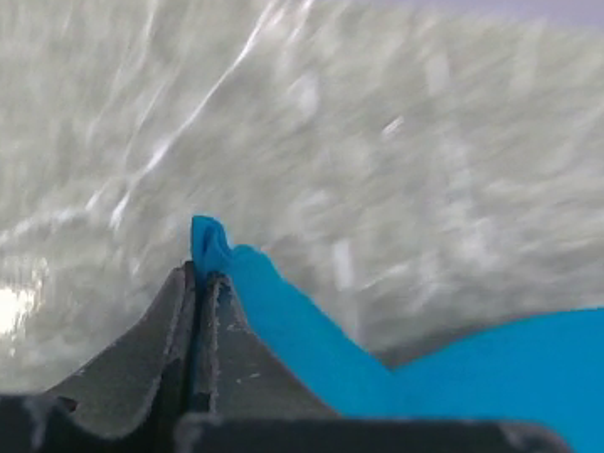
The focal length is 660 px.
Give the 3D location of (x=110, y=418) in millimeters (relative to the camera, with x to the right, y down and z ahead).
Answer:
(-21, 21, 69)

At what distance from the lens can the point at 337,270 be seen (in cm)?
42.0

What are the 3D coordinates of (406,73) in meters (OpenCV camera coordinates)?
(0.071, -0.105, 0.459)

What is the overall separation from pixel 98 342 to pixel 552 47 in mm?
390

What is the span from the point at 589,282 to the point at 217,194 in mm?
278

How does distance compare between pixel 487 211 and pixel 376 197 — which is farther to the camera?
pixel 487 211

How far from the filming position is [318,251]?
0.42m

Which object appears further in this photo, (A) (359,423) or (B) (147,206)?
(B) (147,206)

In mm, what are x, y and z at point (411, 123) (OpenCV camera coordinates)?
(73, -70, 455)

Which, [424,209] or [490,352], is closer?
[490,352]

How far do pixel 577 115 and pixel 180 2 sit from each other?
11.97 inches

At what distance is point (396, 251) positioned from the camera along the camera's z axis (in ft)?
1.44

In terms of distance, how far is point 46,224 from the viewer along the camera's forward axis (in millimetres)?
358

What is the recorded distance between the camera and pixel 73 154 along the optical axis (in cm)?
36.8

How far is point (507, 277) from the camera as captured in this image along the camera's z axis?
0.47m

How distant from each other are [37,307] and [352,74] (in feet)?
0.81

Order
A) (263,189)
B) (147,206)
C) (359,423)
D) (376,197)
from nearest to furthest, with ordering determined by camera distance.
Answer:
(359,423)
(147,206)
(263,189)
(376,197)

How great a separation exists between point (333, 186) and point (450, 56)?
134mm

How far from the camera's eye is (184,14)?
1.326 feet

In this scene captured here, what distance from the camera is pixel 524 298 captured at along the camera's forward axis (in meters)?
0.47

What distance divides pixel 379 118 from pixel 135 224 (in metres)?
0.18

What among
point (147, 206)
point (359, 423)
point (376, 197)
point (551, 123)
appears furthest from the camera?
point (551, 123)

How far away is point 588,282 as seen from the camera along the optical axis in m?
0.49
